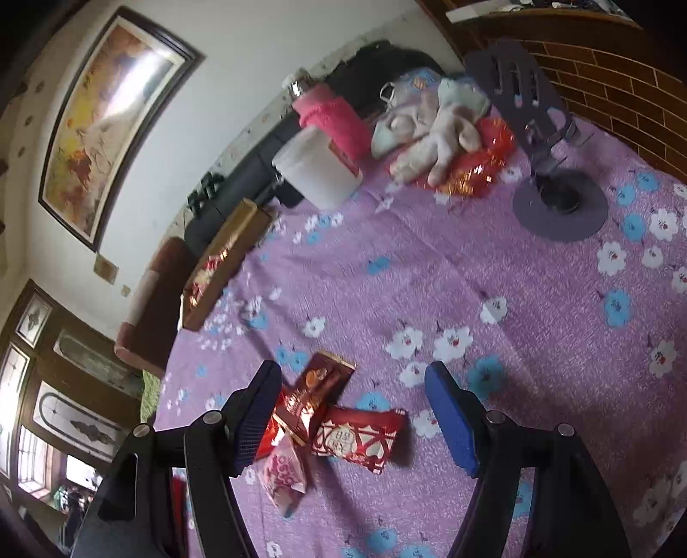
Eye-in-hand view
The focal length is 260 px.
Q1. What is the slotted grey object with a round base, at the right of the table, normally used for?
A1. Holding up a phone or tablet

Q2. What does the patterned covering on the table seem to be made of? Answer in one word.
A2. Fabric

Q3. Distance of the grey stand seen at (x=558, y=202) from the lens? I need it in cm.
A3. 14.2 centimeters

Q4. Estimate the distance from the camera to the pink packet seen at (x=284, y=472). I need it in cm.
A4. 16.0 centimeters

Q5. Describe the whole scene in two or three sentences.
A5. A gripper reaches over a table with a purple flowered cover, where a few wrapped sweets lie in a small pile. Farther back are a white tub, a bottle with a pink cover, a soft toy, a grey stand and an open box. The view is tilted, with a framed picture on the wall and a wooden door with glass panels on the left.

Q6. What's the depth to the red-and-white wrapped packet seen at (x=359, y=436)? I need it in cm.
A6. 14.7 centimeters

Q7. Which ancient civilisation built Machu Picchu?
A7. The Inca

